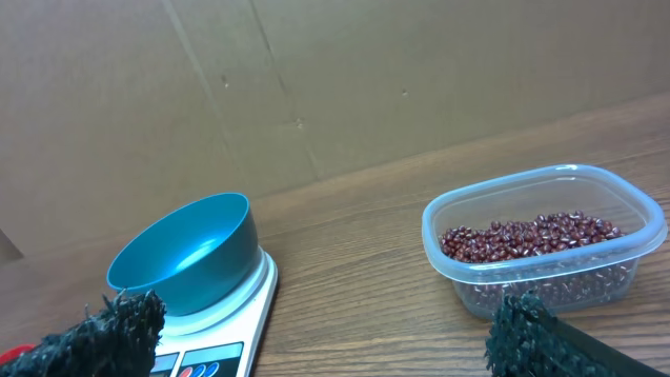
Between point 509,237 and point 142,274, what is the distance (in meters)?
0.403

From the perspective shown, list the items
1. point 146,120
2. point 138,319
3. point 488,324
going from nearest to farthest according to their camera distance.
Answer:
point 138,319, point 488,324, point 146,120

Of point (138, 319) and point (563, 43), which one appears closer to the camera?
point (138, 319)

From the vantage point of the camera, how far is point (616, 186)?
0.878 feet

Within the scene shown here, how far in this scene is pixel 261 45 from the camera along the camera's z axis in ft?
1.849

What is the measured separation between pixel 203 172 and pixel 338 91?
317mm

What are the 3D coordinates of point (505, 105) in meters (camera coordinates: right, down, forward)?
(0.278, -0.135, 0.558)

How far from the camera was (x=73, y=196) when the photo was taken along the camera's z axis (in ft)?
2.455

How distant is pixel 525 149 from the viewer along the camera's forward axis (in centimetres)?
50.4

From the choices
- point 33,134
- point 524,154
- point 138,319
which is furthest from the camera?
point 33,134

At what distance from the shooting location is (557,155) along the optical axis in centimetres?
46.2

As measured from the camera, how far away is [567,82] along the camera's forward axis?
530 millimetres

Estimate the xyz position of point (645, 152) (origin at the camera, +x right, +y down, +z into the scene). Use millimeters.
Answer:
(367, -43, 404)

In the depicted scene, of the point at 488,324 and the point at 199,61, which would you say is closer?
the point at 488,324

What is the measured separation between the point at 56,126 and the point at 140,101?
0.678 feet

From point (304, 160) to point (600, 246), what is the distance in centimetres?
49.1

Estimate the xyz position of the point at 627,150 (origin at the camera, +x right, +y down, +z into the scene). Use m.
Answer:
(0.360, -0.047, 0.420)

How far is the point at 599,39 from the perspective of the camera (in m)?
0.499

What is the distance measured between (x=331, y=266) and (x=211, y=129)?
382 millimetres

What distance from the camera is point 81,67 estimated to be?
616 mm

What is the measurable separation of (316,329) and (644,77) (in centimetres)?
59.9

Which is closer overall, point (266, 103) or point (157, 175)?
point (266, 103)

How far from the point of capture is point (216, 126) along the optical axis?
63.6 centimetres
